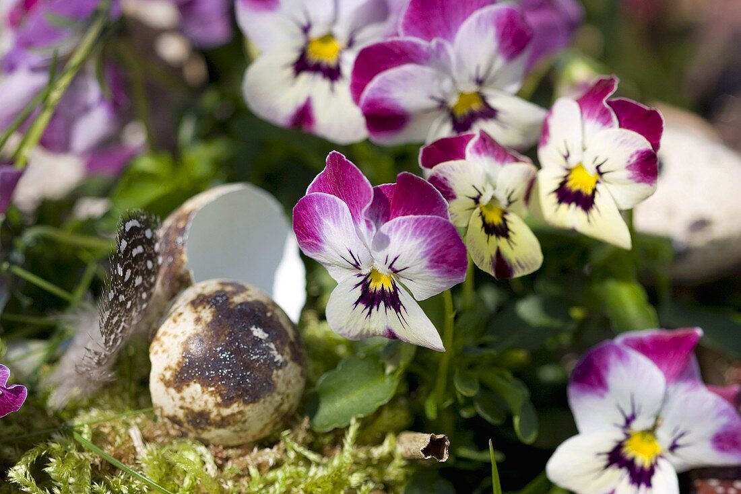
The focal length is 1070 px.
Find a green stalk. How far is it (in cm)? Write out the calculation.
Location: (60, 89)
Endpoints: (15, 167), (106, 11)
Apparent size = sqrt((106 - 15)^2 + (167 - 11)^2) = 181 px
Actual size ≈ 3.6 cm
Distance = focal length * actual size / apparent size = 1070 * 3.6 / 181 = 21.3 cm
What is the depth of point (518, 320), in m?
0.20
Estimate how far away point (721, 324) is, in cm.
22.2
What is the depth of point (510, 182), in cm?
17.5
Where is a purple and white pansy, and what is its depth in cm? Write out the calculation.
Location: (379, 251)
Endpoints: (327, 156), (438, 350)
Apparent size = sqrt((438 - 327)^2 + (350 - 156)^2) = 224 px
Actual size ≈ 3.4 cm
Distance = focal length * actual size / apparent size = 1070 * 3.4 / 224 = 16.2 cm
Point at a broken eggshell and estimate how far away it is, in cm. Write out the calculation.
Location: (230, 248)
Endpoints: (162, 252), (296, 243)
Apparent size = sqrt((296 - 162)^2 + (252 - 243)^2) = 134 px
Actual size ≈ 2.6 cm
Distance = focal length * actual size / apparent size = 1070 * 2.6 / 134 = 20.8 cm
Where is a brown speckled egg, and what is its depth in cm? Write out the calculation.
Location: (225, 363)
Endpoints: (216, 280), (236, 443)
Apparent size = sqrt((236 - 216)^2 + (443 - 280)^2) = 164 px
Actual size ≈ 2.7 cm
Distance = focal length * actual size / apparent size = 1070 * 2.7 / 164 = 17.6 cm
